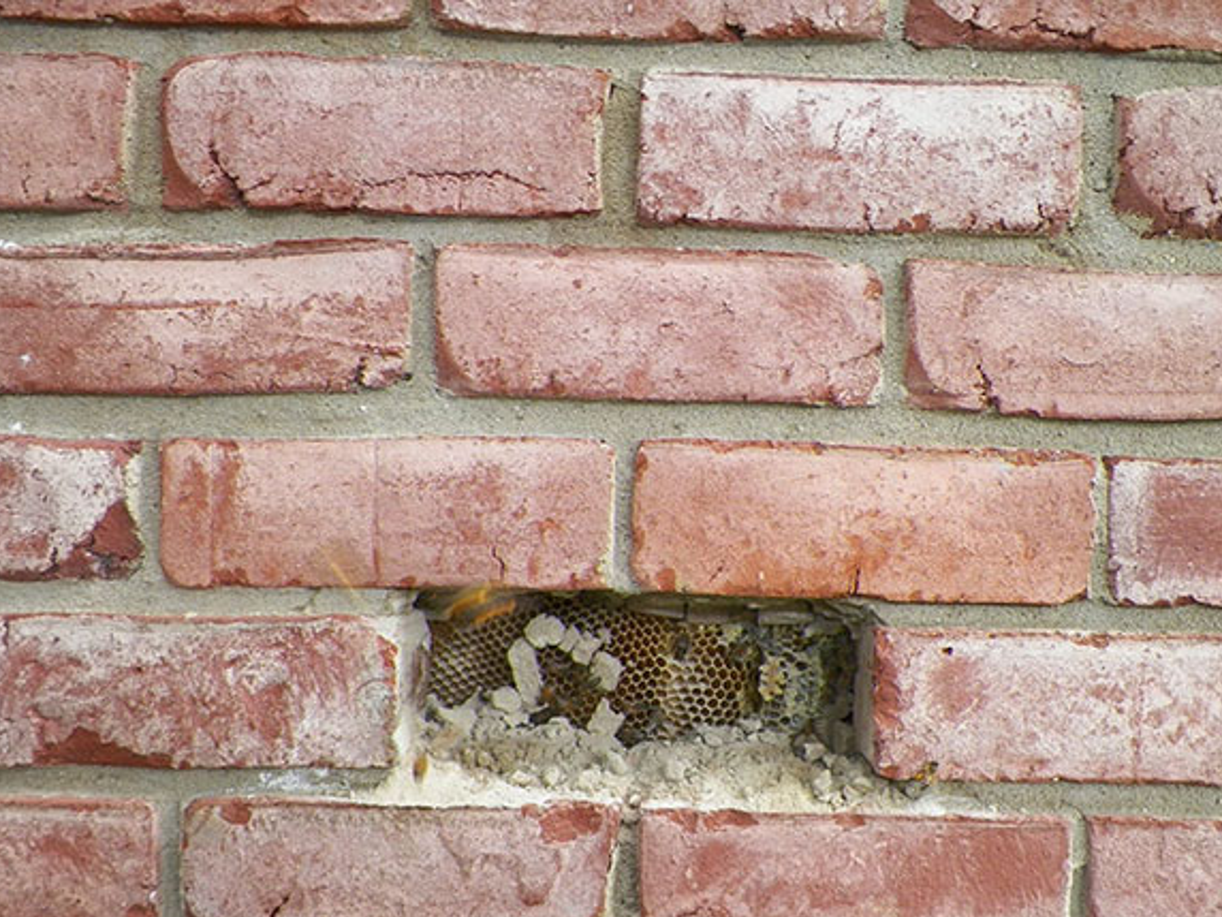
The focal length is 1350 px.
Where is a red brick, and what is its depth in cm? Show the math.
Location: (859, 522)
Opposite edges: (633, 514), (1090, 531)
Apparent size = sqrt((1090 - 633)^2 + (531 - 514)^2) = 457 px
Actual size: about 20.0 cm
Depth = focal length * actual size / apparent size = 1350 * 20.0 / 457 = 59.1 cm
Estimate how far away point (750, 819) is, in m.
0.594
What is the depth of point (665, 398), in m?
0.587
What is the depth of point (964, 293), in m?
0.590
